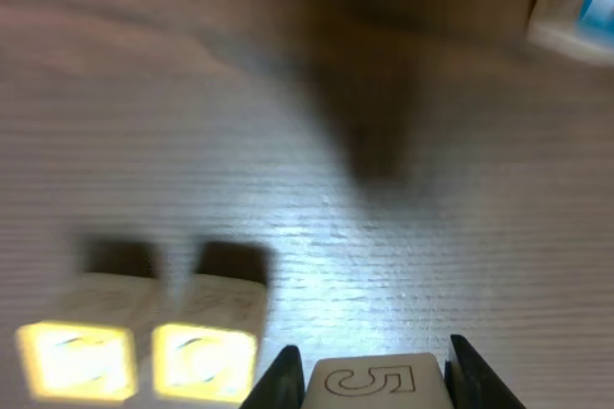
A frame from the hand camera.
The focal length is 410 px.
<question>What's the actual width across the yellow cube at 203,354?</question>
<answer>0.032 m or so.</answer>
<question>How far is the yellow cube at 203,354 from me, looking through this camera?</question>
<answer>The yellow cube at 203,354 sits about 0.132 m away.</answer>
